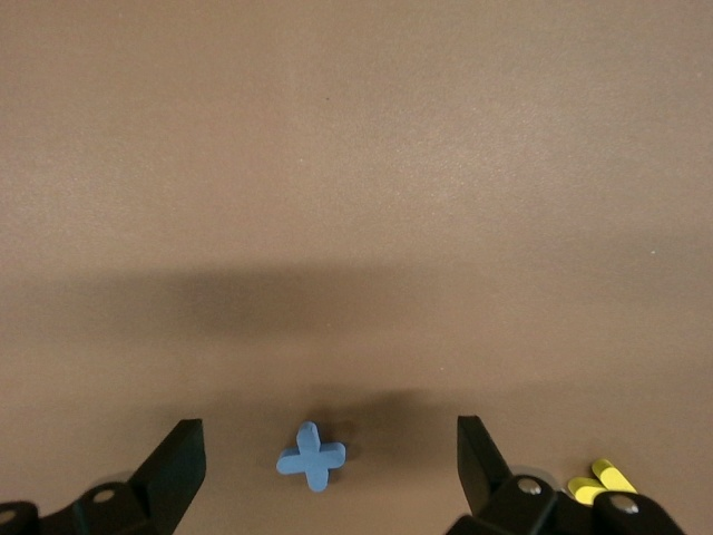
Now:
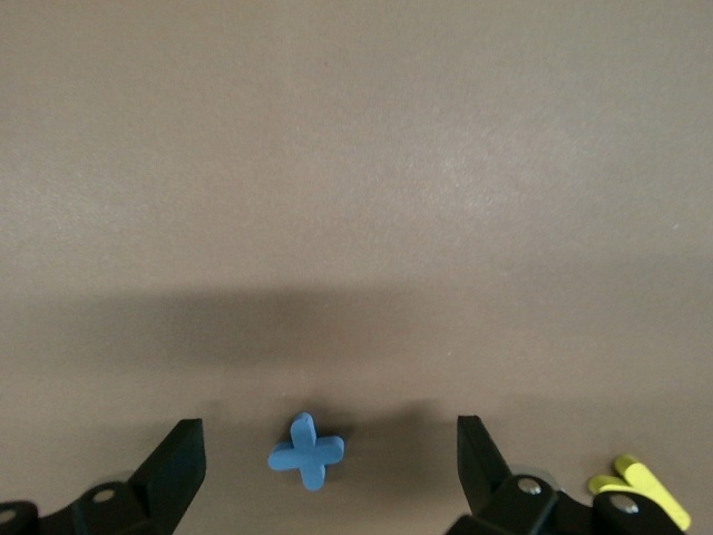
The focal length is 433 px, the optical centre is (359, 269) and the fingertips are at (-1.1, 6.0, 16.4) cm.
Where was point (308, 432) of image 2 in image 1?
[313, 440]
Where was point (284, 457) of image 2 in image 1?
[291, 462]
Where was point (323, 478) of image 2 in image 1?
[326, 480]
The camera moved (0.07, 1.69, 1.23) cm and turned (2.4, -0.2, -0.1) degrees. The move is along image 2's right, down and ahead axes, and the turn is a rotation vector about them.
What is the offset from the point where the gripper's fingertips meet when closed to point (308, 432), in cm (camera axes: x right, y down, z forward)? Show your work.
Same point in image 1: (313, 440)
Lens distortion: small
Without the rotation = (313, 440) rotated by (-2.4, 0.2, 0.1) degrees = (313, 461)
Shift in y = 461 - 432 = 29 px
Pixels from centre = 461 - 269 = 192 px
Depth = (focal length * move down - pixels from centre * move ahead) / shift = (433 * 1.69 - 192 * 1.23) / 29 = (731.77 - 236.16) / 29 = 495.61 / 29 = 17.1 cm
Right of the camera = (x - centre x) * depth / focal length = (308 - 359) * 17.1 / 433 = -2.0 cm
Down from the camera = (y - centre y) * depth / focal length = (432 - 269) * 17.1 / 433 = 6.4 cm
From the fingertips = (right, down, depth) - fingertips = (-2.0, 6.4, 17.1) - (-1.1, 6.0, 16.4) = (-0.9, 0.4, 0.7) cm
Would the fingertips close on that exact spot? maybe
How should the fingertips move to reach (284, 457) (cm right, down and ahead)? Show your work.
Same point in image 1: (291, 462)
Lens distortion: small
Without the rotation = (291, 462) rotated by (-2.4, 0.2, 0.1) degrees = (291, 484)
Shift in y = 484 - 457 = 27 px
Pixels from centre = 484 - 269 = 215 px
Depth = (focal length * move down - pixels from centre * move ahead) / shift = (433 * 1.69 - 215 * 1.23) / 27 = (731.77 - 264.45) / 27 = 467.32 / 27 = 17.3 cm
Right of the camera = (x - centre x) * depth / focal length = (284 - 359) * 17.3 / 433 = -3.0 cm
Down from the camera = (y - centre y) * depth / focal length = (457 - 269) * 17.3 / 433 = 7.5 cm
From the fingertips = (right, down, depth) - fingertips = (-3.0, 7.5, 17.3) - (-1.1, 6.0, 16.4) = (-1.9, 1.5, 0.9) cm
Would the fingertips close on that exact spot? maybe
